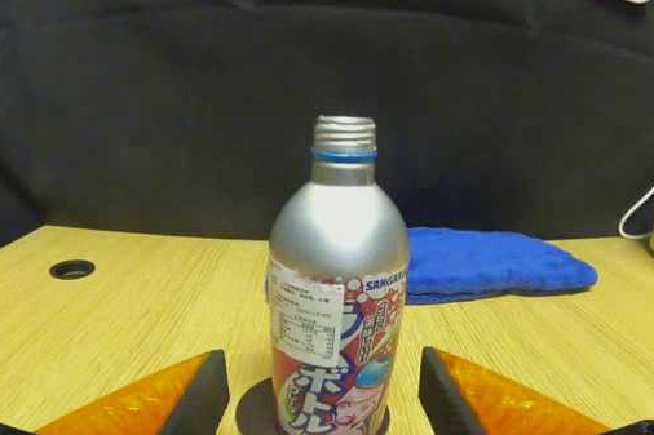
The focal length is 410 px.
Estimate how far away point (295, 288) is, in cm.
15.3
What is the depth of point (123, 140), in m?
0.505
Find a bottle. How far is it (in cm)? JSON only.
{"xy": [341, 231], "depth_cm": 14.7}
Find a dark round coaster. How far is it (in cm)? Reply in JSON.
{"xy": [255, 408], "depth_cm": 20.9}
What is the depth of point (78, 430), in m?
0.082
